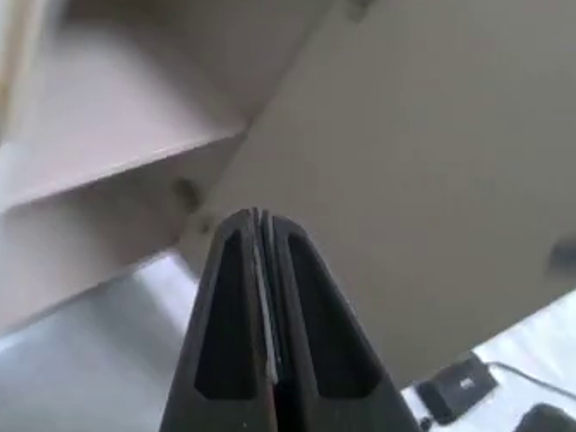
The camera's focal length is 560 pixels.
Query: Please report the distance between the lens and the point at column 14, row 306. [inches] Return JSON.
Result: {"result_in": 27.9}
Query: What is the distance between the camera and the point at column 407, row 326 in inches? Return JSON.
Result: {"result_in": 29.4}
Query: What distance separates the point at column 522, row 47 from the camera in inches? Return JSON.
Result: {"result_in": 22.2}
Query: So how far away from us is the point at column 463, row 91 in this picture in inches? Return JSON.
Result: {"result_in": 23.7}
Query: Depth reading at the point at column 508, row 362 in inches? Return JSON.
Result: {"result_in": 55.5}
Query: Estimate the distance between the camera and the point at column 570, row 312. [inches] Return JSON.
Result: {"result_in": 66.6}
